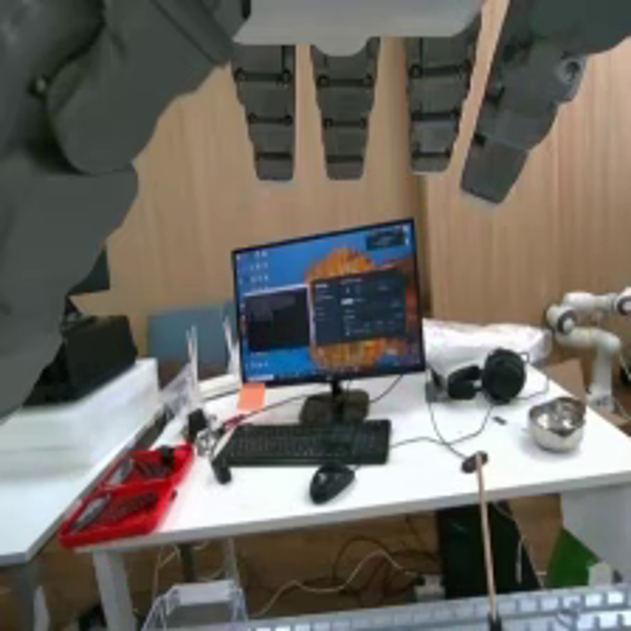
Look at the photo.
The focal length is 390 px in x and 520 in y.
If air were blown at the metal bowl at x=556, y=423 from the photo's middle outward, which way would the metal bowl at x=556, y=423 be pushed, right or left?
A) left
B) right
B) right
Of right or left, which half of the picture lacks the metal bowl at x=556, y=423?
A) left
B) right
A) left
